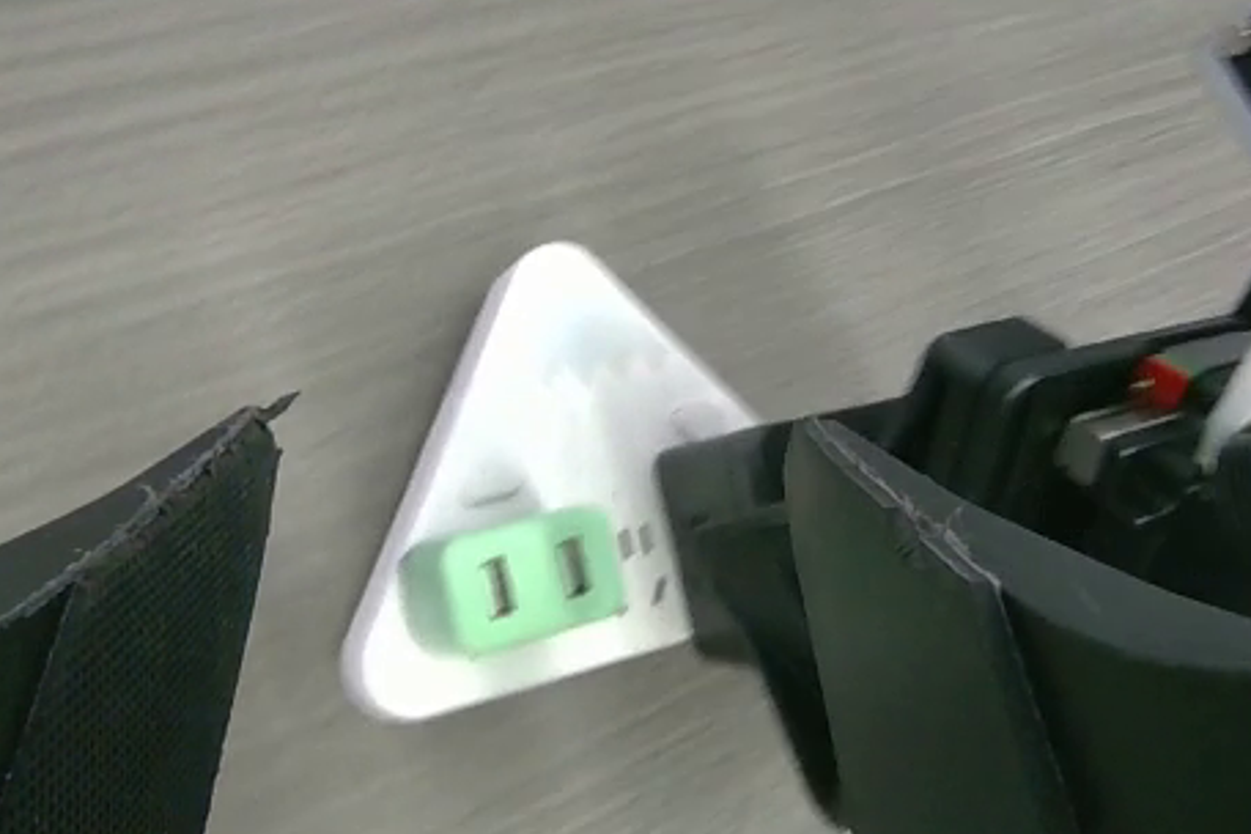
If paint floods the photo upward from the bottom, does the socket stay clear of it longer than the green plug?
yes

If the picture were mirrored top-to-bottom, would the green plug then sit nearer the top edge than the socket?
yes

